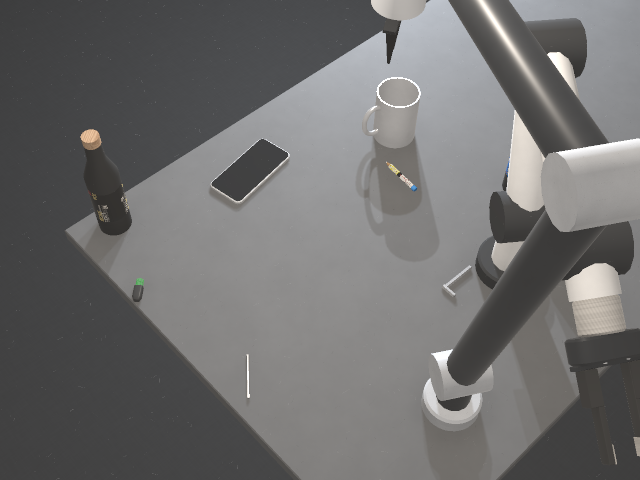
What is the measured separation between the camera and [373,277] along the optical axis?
4.906 feet

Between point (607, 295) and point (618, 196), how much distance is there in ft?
1.298

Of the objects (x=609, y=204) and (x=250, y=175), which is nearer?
(x=609, y=204)

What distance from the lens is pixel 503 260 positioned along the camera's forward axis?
1.444 meters

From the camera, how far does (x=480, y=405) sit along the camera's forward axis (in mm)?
1315

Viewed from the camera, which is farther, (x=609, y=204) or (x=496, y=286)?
(x=496, y=286)

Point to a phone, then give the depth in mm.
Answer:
(250, 171), 1629 mm

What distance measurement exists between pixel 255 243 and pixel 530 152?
52.5 cm

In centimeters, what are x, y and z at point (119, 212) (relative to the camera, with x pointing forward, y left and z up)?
(150.1, 35.8, 4.9)

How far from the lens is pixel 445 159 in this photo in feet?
5.465

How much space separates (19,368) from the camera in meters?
2.409

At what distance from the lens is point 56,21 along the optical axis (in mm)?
3319

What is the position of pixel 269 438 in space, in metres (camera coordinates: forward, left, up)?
(1.312, 0.079, -0.309)

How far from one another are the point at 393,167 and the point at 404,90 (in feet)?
0.516

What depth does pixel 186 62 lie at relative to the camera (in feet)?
10.455

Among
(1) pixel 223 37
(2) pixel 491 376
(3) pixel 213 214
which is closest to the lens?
(2) pixel 491 376

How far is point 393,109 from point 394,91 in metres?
0.085

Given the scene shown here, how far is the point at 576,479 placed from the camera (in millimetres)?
2235
